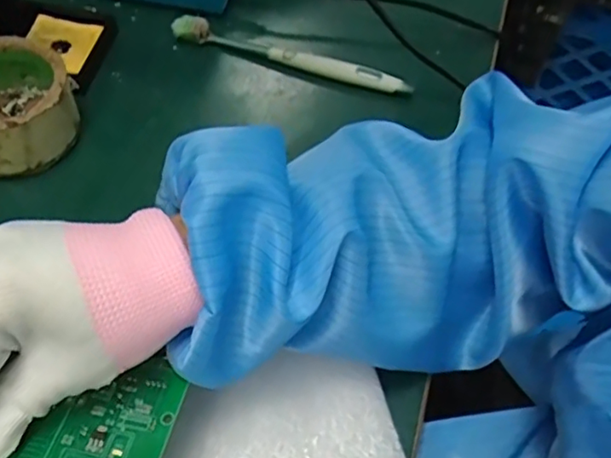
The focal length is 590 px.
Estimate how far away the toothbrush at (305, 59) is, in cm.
44.8
